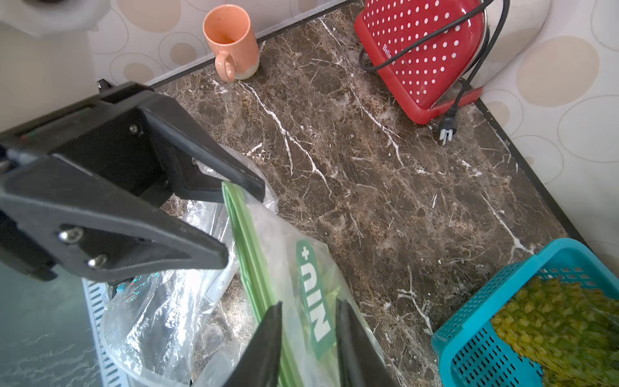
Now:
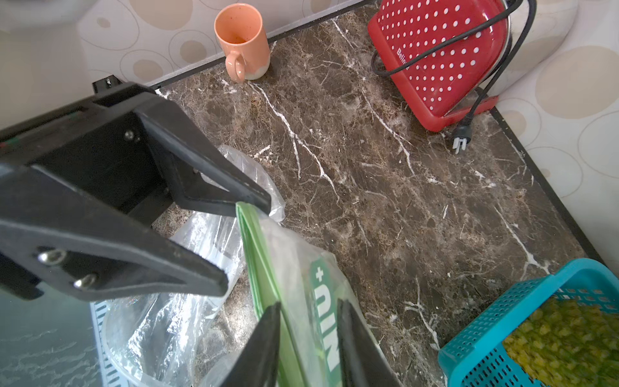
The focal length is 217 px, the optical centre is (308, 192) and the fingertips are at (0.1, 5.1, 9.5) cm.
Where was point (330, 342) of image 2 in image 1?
[317, 315]
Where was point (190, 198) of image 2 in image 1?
[189, 188]
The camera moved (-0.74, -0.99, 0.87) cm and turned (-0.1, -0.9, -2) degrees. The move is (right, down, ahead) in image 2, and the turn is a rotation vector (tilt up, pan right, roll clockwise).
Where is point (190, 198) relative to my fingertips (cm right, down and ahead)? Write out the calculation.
Same point in image 1: (189, 188)
Lens distortion: small, but non-square pixels can throw off triangulation
Depth by eye: about 14.3 cm
Right of the camera = (x - centre x) * depth / focal length = (190 - 308) * 14.3 / 217 = -7.8 cm
Down from the camera = (y - centre y) * depth / focal length = (198 - 192) * 14.3 / 217 = 0.4 cm
Offset = (right, down, depth) - fingertips = (-7.8, 0.4, 14.3) - (0.1, 5.1, 9.5) = (-7.9, -4.7, 4.8) cm
Is that point where the fingertips would close? no
